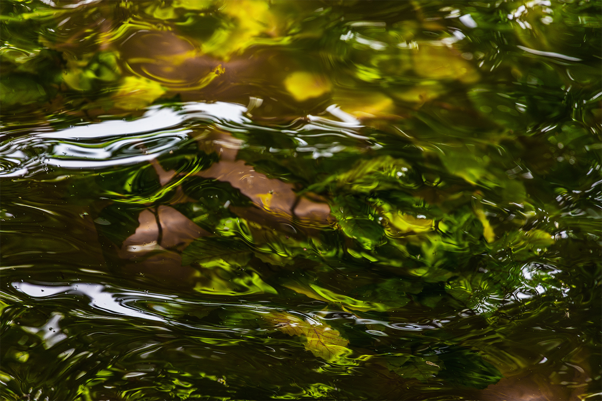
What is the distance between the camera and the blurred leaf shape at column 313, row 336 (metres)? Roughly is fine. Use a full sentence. In camera coordinates, the blurred leaf shape at column 313, row 336 has a depth of 0.41 metres.
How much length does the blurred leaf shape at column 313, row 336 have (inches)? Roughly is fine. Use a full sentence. Judging from the image, the blurred leaf shape at column 313, row 336 is about 3 inches long.
